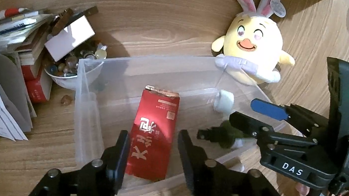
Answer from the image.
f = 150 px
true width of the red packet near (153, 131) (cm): 5.5
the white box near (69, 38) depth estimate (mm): 178
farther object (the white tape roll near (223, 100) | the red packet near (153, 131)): white tape roll
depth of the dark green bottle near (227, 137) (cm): 18.5
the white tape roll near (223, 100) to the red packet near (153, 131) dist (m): 0.137
